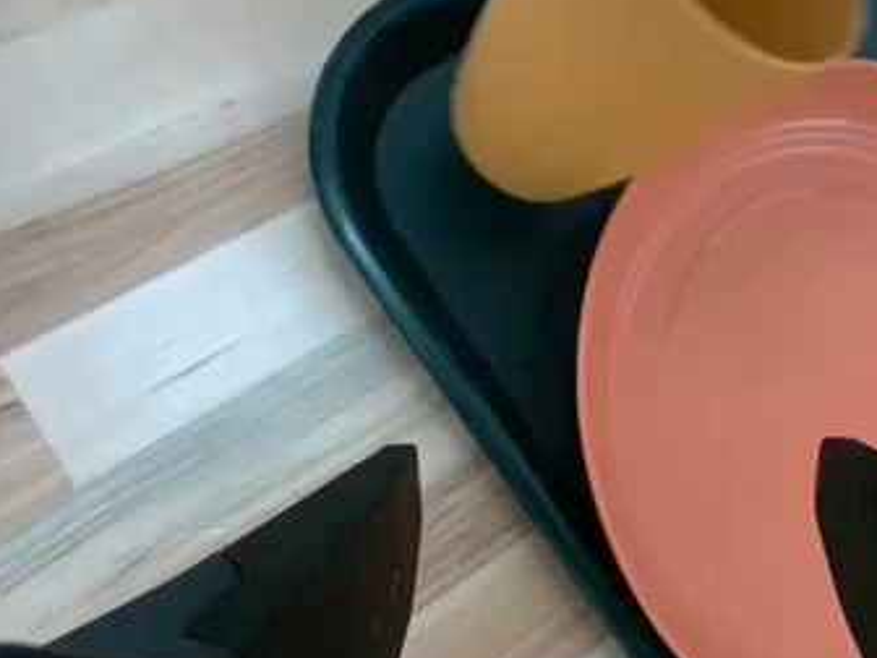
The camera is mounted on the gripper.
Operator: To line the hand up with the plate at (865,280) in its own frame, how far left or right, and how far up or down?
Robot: Right by 11.9 centimeters; down by 4.0 centimeters.
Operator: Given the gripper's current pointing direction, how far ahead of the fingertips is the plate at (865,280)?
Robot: Approximately 22.9 centimeters.
